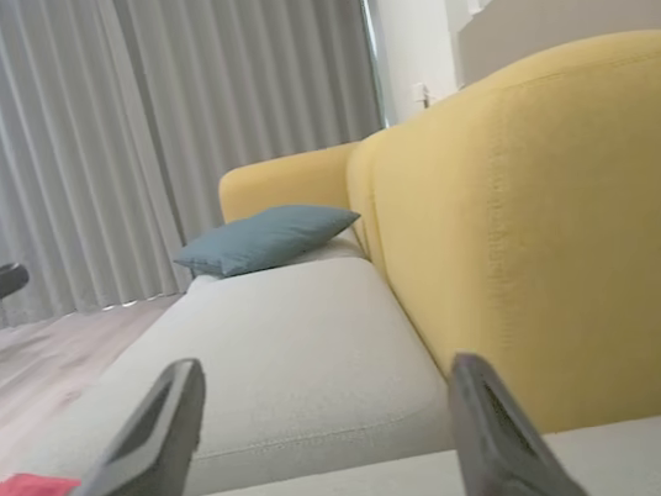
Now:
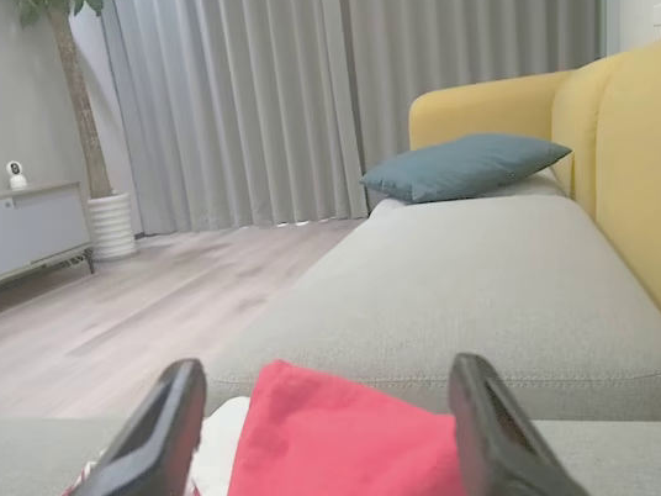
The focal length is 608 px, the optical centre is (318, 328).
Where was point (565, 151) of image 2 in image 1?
[355, 216]
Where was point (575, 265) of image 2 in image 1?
[357, 323]
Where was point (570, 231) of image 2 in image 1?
[360, 289]
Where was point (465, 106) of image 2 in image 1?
[269, 180]
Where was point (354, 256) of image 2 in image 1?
[161, 338]
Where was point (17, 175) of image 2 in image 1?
out of view
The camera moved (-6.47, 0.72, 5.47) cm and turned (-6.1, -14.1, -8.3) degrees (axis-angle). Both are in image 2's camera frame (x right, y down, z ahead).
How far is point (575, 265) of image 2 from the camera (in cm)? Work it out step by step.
Match in image 1: (357, 323)
Lens distortion: small
Without the rotation = (357, 323) rotated by (6.1, 14.1, 8.3) degrees = (518, 273)
Parallax in x = 518 - 575 = -57 px
Pixels from centre = 518 - 318 = 200 px
Depth = (focal length * move right - pixels from centre * move ahead) / parallax = (608 * (-6.47) - 200 * 5.47) / (-57) = (-3933.76 - 1094) / (-57) = -5027.76 / (-57) = 88.2 cm
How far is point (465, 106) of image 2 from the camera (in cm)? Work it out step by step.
Match in image 1: (269, 180)
Lens distortion: small
Without the rotation = (269, 180) rotated by (6.1, 14.1, 8.3) degrees = (448, 112)
Parallax in x = 448 - 465 = -17 px
Pixels from centre = 448 - 318 = 130 px
Depth = (focal length * move right - pixels from centre * move ahead) / parallax = (608 * (-6.47) - 130 * 5.47) / (-17) = (-3933.76 - 711.1) / (-17) = -4644.86 / (-17) = 273.2 cm
